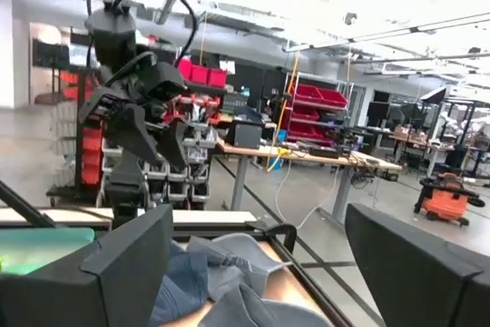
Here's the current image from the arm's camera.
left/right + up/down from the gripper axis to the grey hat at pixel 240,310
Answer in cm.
Right by 0.7 centimetres, then down by 31.0 centimetres.
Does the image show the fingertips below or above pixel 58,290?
Above.
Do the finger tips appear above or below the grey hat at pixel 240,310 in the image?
Above.
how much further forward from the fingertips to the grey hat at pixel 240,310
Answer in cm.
24.6 centimetres.
